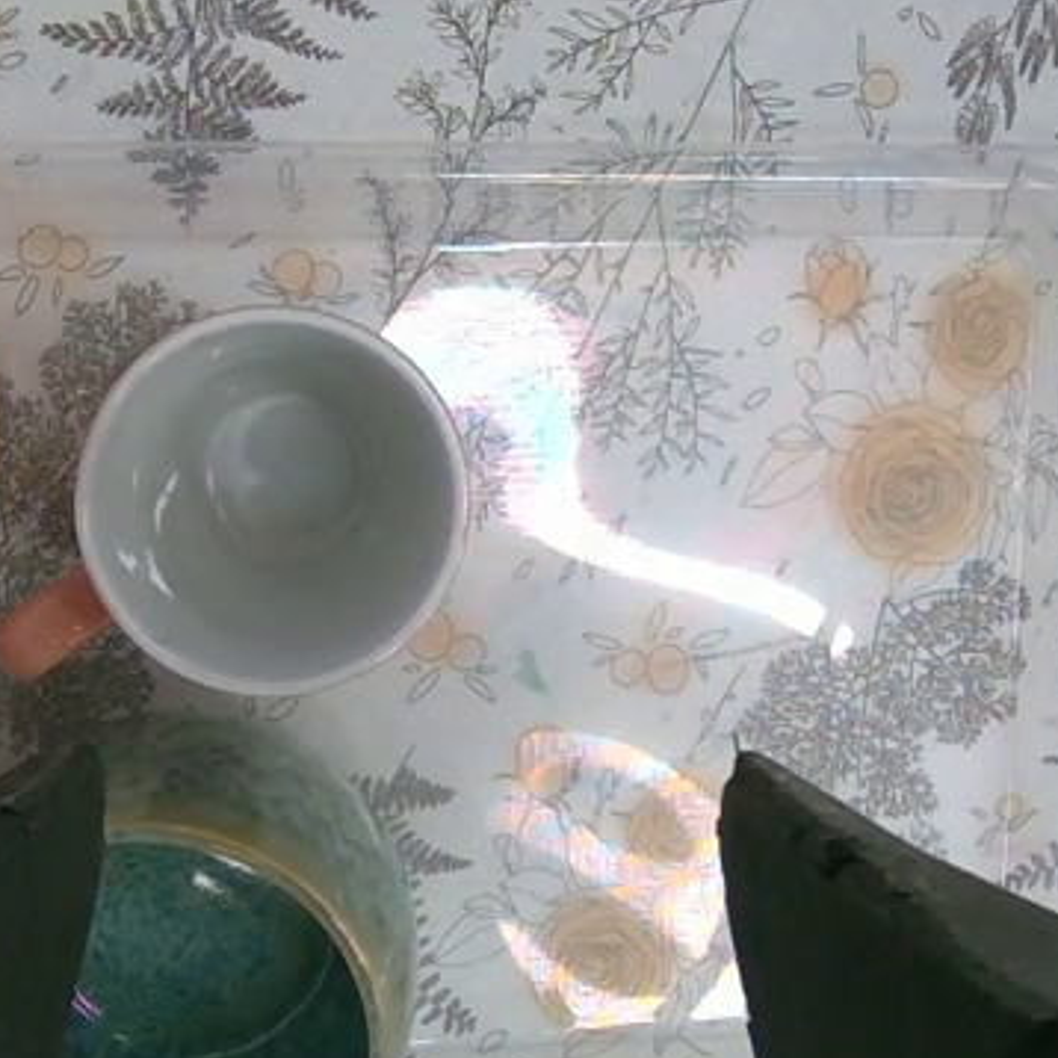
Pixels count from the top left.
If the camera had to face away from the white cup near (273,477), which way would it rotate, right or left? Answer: right
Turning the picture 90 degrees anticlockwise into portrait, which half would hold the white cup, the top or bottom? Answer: bottom
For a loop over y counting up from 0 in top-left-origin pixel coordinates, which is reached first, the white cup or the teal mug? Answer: the white cup
